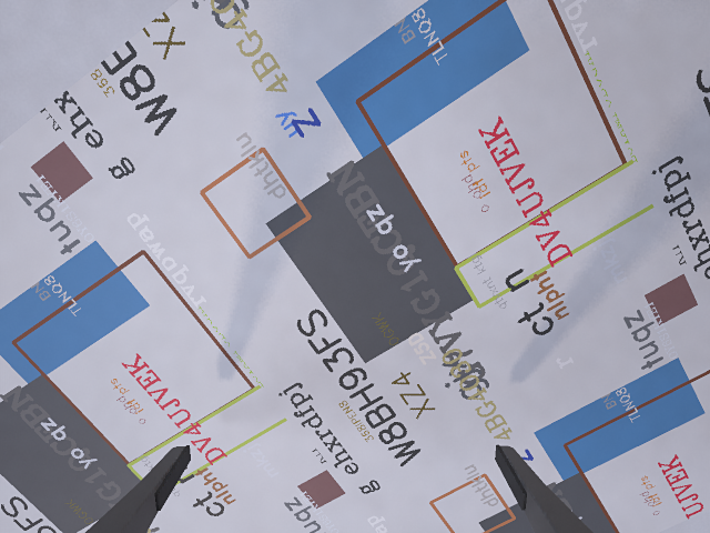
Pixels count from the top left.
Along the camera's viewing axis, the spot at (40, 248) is 4.1 inches out.
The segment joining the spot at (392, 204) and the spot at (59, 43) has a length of 3.5 inches.
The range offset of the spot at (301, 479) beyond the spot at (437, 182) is 0.9 inches.
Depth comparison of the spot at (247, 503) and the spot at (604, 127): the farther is the spot at (247, 503).
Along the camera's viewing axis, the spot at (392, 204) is 4.0 inches out.
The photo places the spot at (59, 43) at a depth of 3.7 inches.
